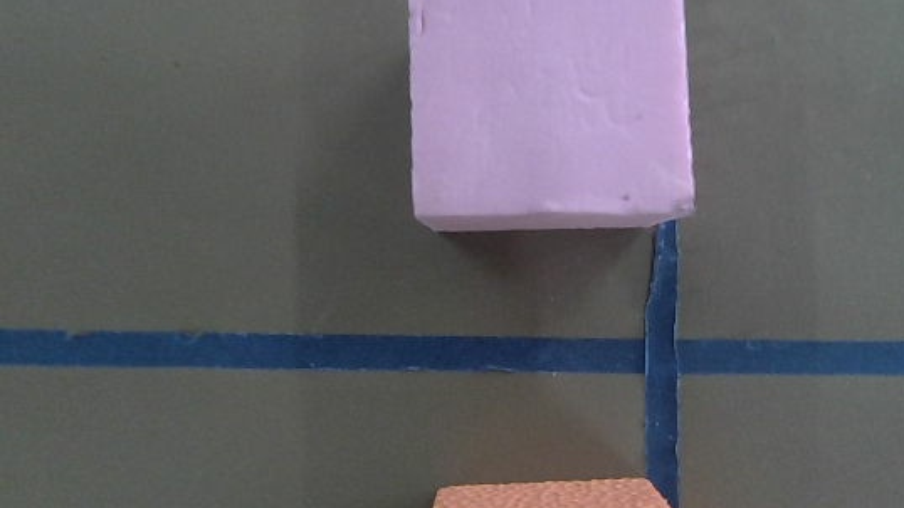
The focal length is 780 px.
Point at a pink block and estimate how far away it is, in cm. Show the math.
Pixel: (550, 123)
Endpoints: (412, 90), (686, 85)
Size in the image = √((686 − 412)² + (90 − 85)²) = 274 px
Real size ≈ 6.1 cm
Depth = focal length × real size / size in the image = 780 × 6.1 / 274 = 17.4 cm
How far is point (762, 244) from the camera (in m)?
0.233
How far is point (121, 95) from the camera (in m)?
0.227
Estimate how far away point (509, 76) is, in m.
0.174
